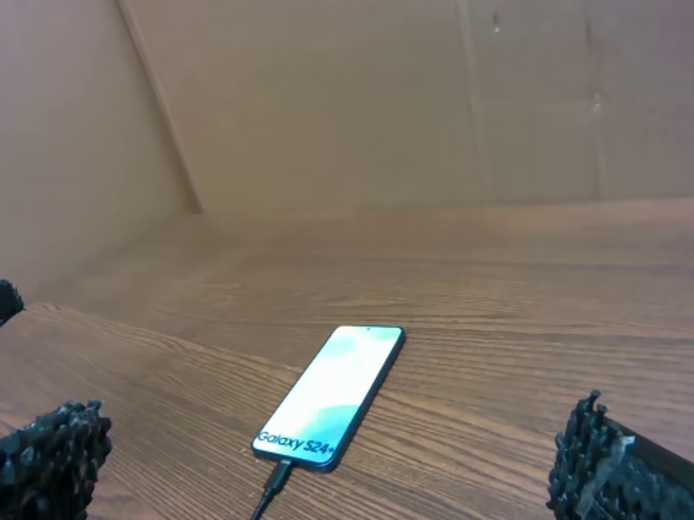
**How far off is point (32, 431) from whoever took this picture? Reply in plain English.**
The camera is separated from point (32, 431) by 0.074 m.

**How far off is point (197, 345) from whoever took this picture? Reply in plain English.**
The camera is separated from point (197, 345) by 0.537 m.

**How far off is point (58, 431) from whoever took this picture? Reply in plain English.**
The camera is separated from point (58, 431) by 0.078 m.

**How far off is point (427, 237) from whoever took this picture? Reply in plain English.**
The camera is separated from point (427, 237) by 0.620 m.

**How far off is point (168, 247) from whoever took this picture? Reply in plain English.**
The camera is separated from point (168, 247) by 0.930 m.

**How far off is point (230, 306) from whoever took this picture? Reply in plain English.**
The camera is separated from point (230, 306) by 0.602 m.

